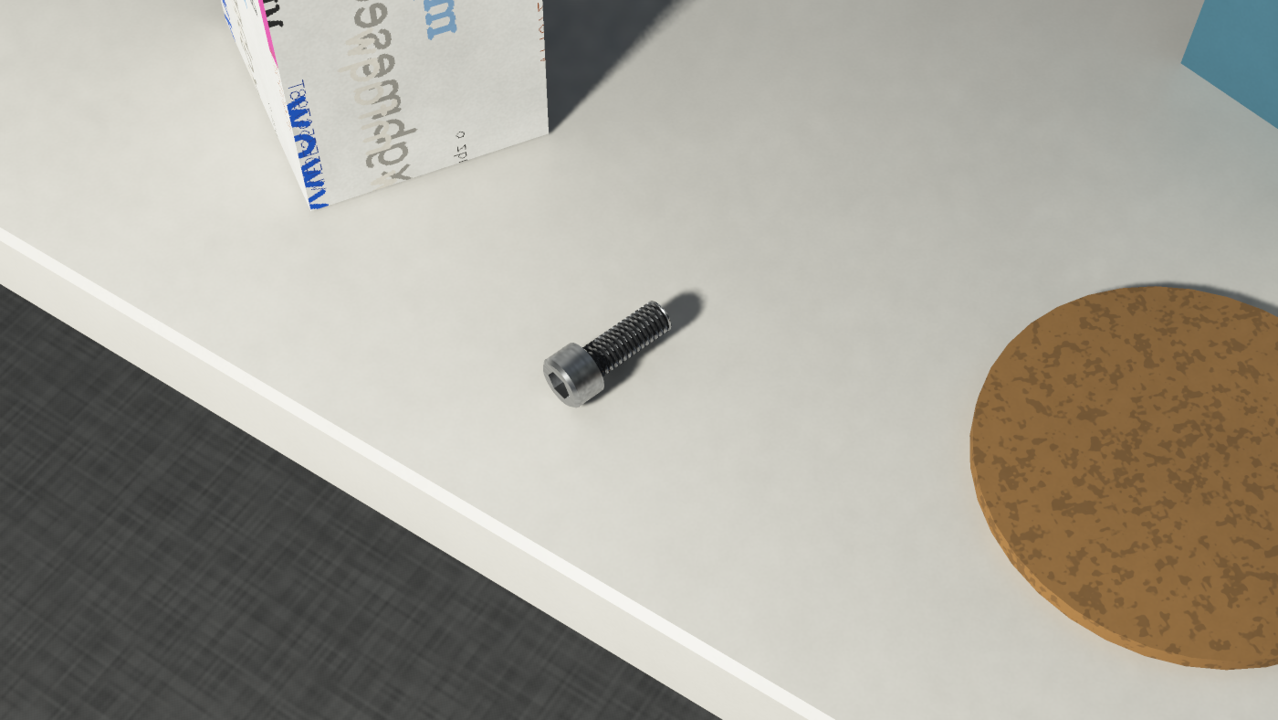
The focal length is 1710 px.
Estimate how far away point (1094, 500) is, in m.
0.353
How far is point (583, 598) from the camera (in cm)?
35.2
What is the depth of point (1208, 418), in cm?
36.5
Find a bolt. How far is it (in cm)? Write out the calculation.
Pixel: (602, 354)
Opposite edges: (552, 390), (665, 311)
Size in pixels = √((665 − 552)² + (390 − 311)²) = 138 px
Physical size ≈ 3.0 cm
Depth = focal length × physical size ÷ size in pixels = 1710 × 3.0 ÷ 138 = 37.2 cm
